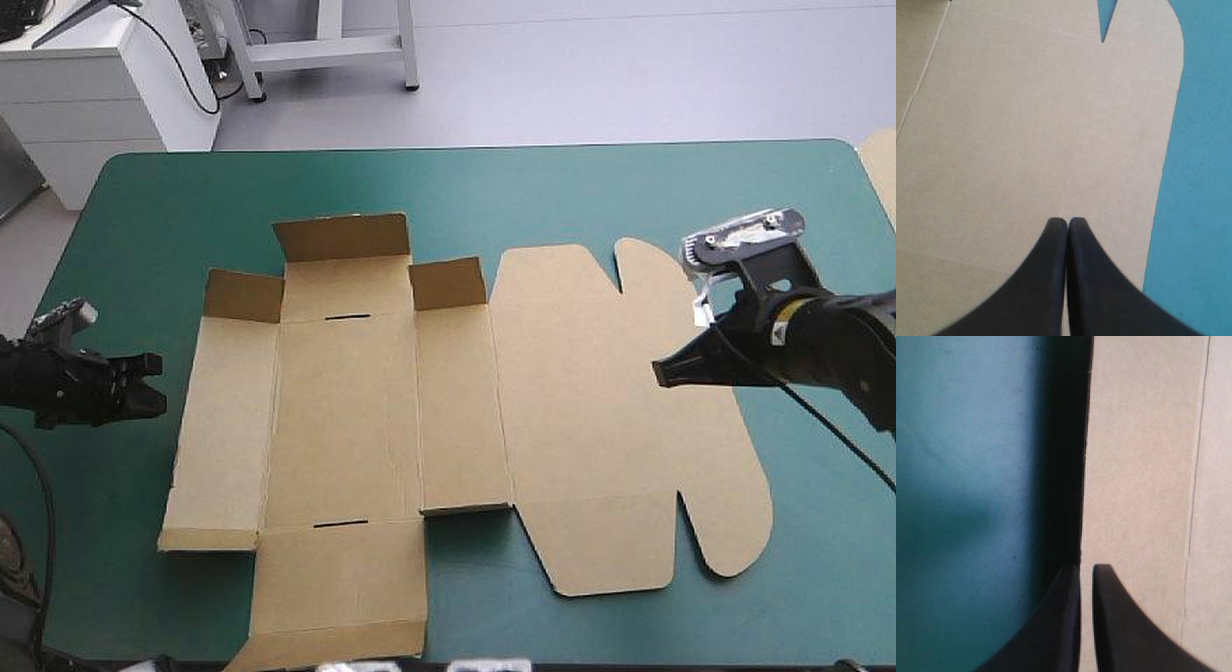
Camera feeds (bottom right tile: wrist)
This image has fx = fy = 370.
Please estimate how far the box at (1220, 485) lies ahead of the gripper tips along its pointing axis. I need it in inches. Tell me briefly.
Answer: The along-axis distance from the fingertips to the box at (1220, 485) works out to 4.9 in.
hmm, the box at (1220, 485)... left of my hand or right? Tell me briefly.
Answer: The box at (1220, 485) lies to the gripper's right.
